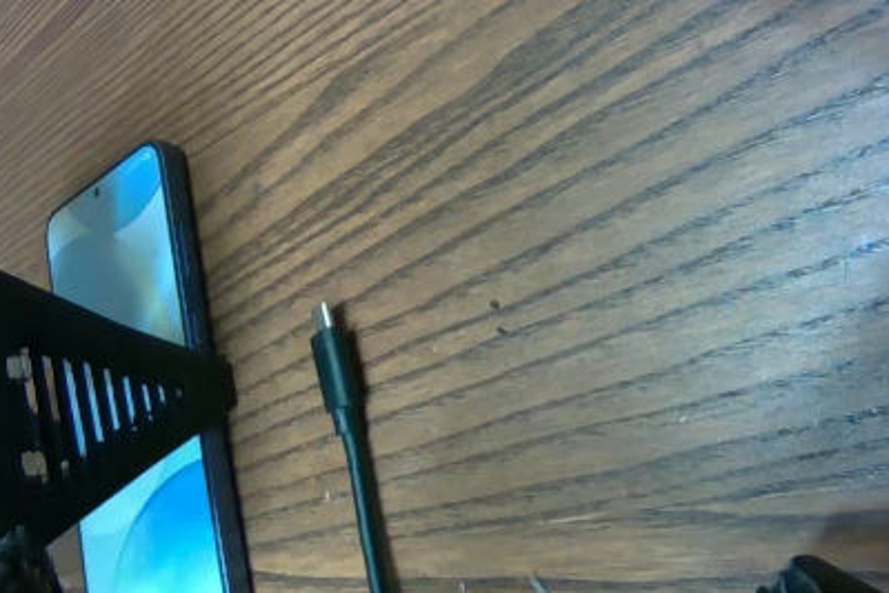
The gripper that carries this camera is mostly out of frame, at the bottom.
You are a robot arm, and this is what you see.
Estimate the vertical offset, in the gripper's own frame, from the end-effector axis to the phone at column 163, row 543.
Shift 7.5 cm down.
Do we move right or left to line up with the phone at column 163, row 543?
The phone at column 163, row 543? left.
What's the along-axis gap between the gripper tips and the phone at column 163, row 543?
Roughly 9.3 cm.
